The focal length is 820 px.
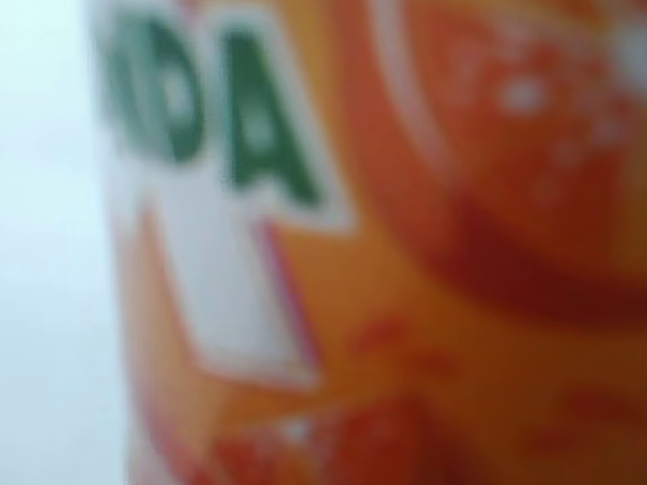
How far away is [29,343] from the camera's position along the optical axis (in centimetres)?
23.6

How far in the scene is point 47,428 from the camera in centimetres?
21.2

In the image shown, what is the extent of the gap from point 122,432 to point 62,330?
0.04 metres

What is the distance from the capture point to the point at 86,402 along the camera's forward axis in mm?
219

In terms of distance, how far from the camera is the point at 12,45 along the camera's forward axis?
1.284 ft

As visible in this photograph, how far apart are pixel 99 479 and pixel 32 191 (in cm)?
13.2

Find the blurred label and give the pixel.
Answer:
(512, 311)

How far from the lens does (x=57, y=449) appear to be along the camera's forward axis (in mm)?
207

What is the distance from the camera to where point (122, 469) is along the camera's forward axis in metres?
0.20

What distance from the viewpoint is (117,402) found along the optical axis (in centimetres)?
21.9

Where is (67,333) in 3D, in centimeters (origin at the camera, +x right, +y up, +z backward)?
(-7.3, -2.6, -24.0)

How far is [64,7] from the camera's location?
16.92 inches

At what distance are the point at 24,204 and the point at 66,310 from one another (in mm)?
60

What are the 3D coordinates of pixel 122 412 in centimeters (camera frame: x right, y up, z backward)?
(-5.2, -4.4, -21.8)
